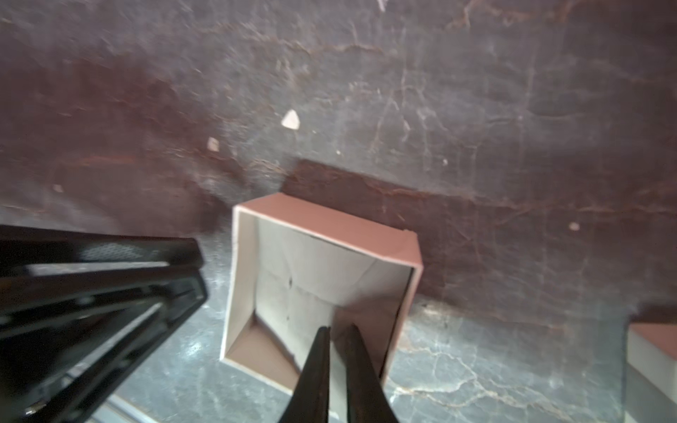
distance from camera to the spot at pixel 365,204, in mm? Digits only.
114

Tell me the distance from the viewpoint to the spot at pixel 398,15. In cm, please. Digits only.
9.7

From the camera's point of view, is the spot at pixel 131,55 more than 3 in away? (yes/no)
yes

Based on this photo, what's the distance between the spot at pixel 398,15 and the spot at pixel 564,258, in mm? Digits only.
114

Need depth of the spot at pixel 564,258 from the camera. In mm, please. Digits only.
96

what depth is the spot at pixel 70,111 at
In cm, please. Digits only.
15.7

